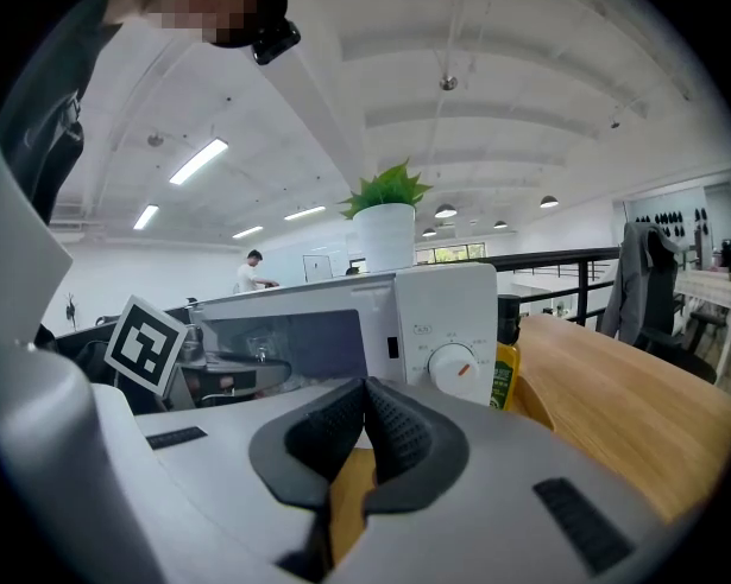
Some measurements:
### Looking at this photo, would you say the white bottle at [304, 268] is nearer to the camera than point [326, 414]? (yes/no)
Not in view

### What depth does the camera see point [215, 217] at?
439cm

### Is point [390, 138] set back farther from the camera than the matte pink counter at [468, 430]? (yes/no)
No matte pink counter in view

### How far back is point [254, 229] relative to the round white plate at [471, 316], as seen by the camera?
Not in the image

### Point to the yellow bottle, then give the depth in centimeters.
[504, 369], 19cm

